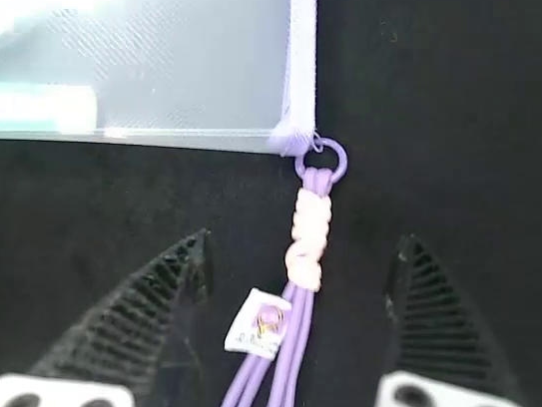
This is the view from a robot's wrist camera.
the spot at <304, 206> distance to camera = 0.214 m
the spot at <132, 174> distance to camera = 0.205 m
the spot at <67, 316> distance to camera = 0.202 m
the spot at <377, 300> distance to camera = 0.222 m
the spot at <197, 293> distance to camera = 0.120 m
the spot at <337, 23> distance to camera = 0.212 m
